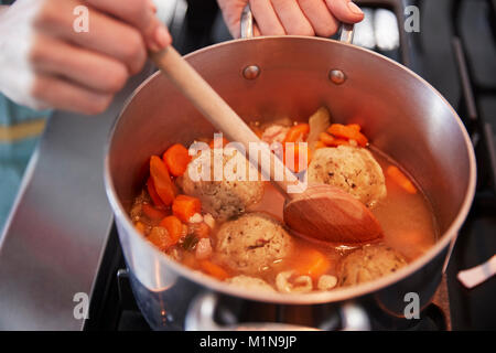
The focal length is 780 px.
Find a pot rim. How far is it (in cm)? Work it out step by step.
Position in the image: (322, 293)
Edges: (110, 201), (467, 211)
Span in pixels = √((467 − 110)² + (211 − 201)²) = 357 px
True span ≈ 20.1 cm
Depth = focal length × true span / span in pixels = 780 × 20.1 / 357 = 43.9 cm
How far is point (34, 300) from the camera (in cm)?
57.1
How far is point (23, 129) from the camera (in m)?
0.76
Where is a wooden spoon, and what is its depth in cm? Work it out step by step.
Position in the image: (300, 199)
Edges: (150, 53), (362, 243)
Span in pixels = √((362 − 150)² + (243 − 53)²) = 285 px
True span ≈ 20.0 cm
Depth = focal length × true span / span in pixels = 780 × 20.0 / 285 = 54.7 cm
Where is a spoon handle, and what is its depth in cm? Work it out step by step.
Position in the image: (223, 116)
Edges: (159, 52), (297, 191)
Span in pixels = √((297 − 159)² + (191 − 52)²) = 196 px
True span ≈ 12.4 cm
Depth = focal length × true span / span in pixels = 780 × 12.4 / 196 = 49.3 cm
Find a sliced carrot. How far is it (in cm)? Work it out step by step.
Position in the image: (162, 180)
Edges: (153, 156), (170, 204)
Span in pixels = √((170 − 153)² + (204 − 156)²) = 51 px
True span ≈ 4.0 cm
Depth = focal length × true span / span in pixels = 780 × 4.0 / 51 = 61.2 cm
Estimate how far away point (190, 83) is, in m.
0.48
